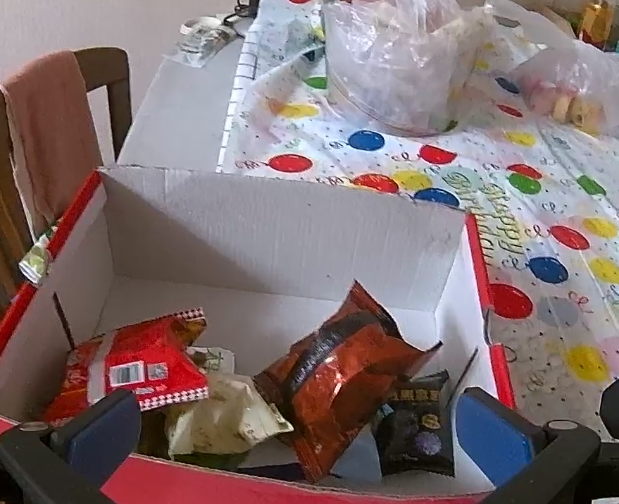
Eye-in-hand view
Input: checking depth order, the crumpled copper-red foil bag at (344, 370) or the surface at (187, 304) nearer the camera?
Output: crumpled copper-red foil bag at (344, 370)
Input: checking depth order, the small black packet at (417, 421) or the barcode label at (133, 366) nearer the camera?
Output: barcode label
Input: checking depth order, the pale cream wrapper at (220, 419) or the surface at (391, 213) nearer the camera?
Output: pale cream wrapper at (220, 419)
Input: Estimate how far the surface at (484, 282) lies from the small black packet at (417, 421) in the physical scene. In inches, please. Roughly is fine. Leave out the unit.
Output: 4
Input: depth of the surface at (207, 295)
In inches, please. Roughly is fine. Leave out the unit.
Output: 17
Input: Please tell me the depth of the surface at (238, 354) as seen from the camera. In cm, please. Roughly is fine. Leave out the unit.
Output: 39
